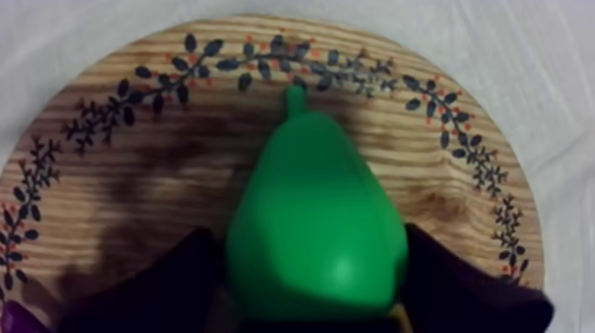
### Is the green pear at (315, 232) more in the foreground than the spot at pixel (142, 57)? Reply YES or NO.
YES

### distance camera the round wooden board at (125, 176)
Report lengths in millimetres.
142 millimetres

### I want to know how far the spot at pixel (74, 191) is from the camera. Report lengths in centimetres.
13.6 centimetres

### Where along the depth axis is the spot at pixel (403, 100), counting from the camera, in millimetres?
161 millimetres

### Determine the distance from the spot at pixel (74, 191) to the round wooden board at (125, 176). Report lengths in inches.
1.1 inches

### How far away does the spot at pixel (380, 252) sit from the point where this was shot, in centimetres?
9.7 centimetres

